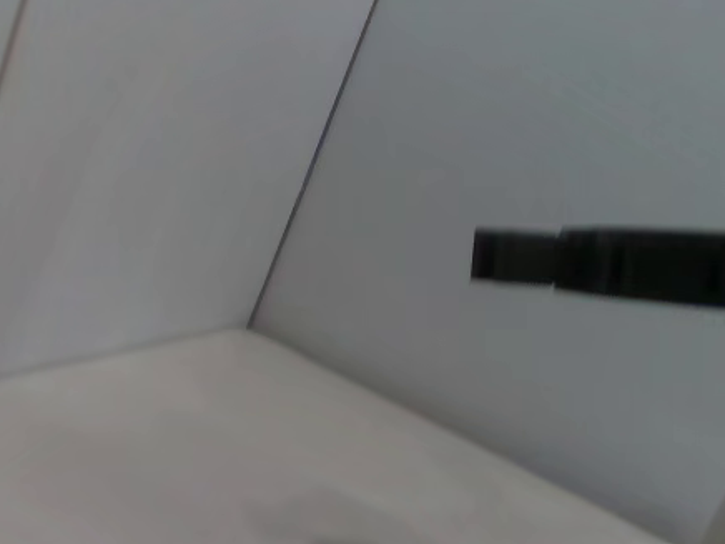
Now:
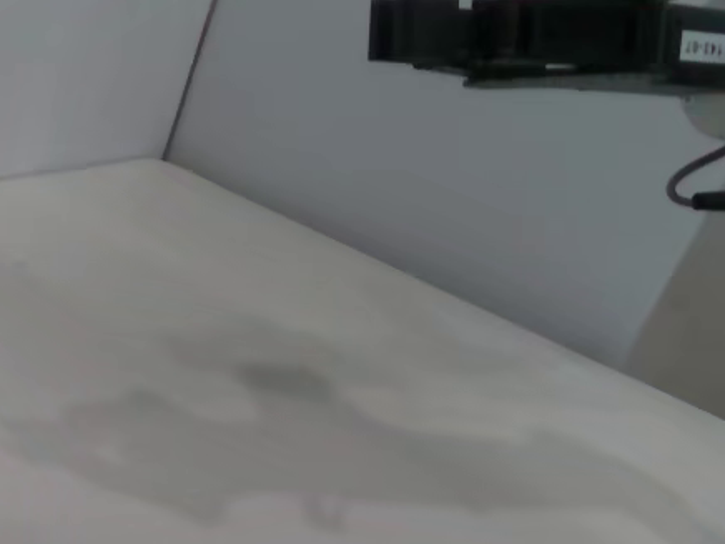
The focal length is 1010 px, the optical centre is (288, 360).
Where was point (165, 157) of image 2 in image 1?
[251, 323]
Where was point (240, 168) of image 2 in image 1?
[320, 336]
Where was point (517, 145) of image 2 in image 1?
[589, 328]
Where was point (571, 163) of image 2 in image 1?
[642, 348]
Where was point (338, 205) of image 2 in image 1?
[413, 375]
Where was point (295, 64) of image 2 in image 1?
[377, 243]
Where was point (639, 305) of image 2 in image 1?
[711, 488]
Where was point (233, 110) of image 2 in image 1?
[317, 283]
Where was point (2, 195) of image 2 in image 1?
[103, 364]
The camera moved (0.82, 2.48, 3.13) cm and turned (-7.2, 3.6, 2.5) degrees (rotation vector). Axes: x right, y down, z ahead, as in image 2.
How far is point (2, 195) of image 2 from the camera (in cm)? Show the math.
Match in image 1: (103, 364)
Lens distortion: small
Without the rotation = (103, 364) rotated by (7.2, -3.6, -2.5) degrees = (33, 245)
Disparity in y = 245 - 195 = 50 px
Pixels from centre = 245 - 360 = -115 px
Depth = (focal length * move down - pixels from centre * move ahead) / disparity = (1010 * 2.48 - (-115) * 3.13) / 50 = (2504.8 - (-359.95)) / 50 = 2864.75 / 50 = 57.3 cm
